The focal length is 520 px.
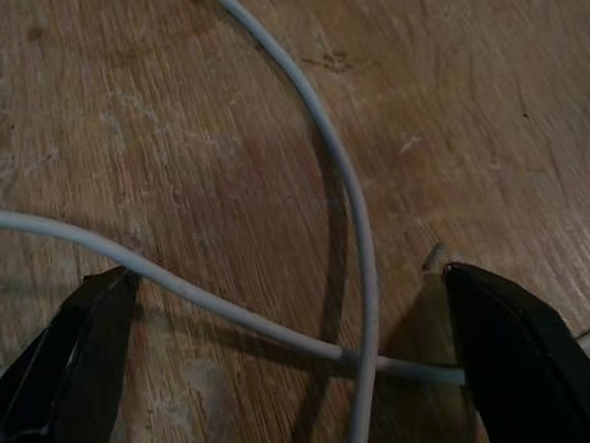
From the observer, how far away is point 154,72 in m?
0.130

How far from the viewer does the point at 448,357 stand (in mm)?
109

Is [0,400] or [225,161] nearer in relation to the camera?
[0,400]

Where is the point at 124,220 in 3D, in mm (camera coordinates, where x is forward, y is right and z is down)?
(116, -38, 0)

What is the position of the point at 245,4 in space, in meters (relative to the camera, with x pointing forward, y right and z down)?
(0.138, -0.013, -0.058)

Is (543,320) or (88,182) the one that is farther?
(88,182)

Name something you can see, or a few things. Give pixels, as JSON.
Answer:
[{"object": "cable", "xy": [228, 309]}]

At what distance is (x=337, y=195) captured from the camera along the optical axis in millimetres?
121

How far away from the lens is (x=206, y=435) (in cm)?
10.1

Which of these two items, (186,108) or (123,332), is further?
(186,108)

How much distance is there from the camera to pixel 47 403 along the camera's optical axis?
0.066 meters

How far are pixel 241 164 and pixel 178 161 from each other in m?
0.015

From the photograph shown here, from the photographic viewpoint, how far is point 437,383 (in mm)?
106

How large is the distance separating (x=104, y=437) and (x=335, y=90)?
0.301 feet

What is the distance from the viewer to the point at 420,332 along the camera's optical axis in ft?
0.361

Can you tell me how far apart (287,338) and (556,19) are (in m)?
0.110

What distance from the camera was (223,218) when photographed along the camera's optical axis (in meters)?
0.117

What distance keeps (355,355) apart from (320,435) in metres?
0.017
